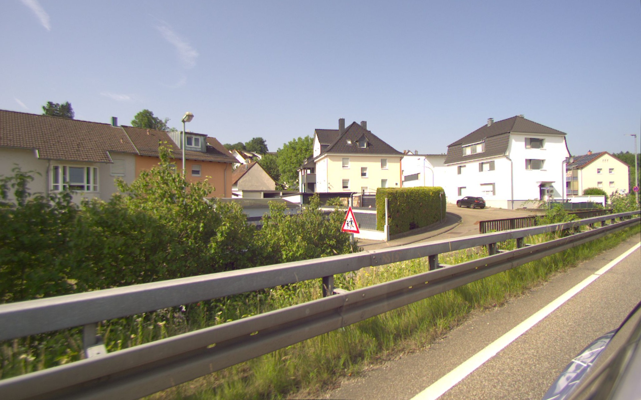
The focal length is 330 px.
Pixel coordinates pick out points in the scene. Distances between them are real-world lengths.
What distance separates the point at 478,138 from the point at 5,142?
169 feet

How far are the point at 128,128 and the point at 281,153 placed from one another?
50128 millimetres

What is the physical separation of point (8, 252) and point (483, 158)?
171 feet

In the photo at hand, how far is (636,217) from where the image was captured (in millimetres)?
16064

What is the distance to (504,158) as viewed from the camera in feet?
144

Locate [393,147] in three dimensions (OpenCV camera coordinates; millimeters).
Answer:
(10644, -6503, 45689)

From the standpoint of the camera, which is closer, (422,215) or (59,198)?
(59,198)

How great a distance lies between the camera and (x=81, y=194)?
4.01 metres

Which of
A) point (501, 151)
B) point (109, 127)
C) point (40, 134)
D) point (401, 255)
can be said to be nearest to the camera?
point (401, 255)

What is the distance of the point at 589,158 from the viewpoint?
68.2m

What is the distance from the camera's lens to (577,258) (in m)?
7.73

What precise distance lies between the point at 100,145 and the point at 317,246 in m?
24.1

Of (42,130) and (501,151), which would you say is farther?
(501,151)

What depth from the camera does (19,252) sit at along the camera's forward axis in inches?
146

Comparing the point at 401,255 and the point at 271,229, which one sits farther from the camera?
the point at 401,255

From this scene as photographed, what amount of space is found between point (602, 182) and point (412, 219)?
66.5 metres

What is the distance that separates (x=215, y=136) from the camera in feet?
116

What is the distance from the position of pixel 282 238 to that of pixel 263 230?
0.40m

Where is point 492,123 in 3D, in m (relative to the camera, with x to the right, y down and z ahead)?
(27.49, -10.95, 51.55)

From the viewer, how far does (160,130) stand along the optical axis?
103 feet

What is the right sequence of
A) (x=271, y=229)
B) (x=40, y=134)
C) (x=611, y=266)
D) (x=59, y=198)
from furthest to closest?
(x=40, y=134) > (x=611, y=266) > (x=271, y=229) > (x=59, y=198)

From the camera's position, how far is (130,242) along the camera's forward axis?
4096 millimetres

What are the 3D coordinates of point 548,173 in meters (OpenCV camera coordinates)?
(31.71, -3.02, 45.21)
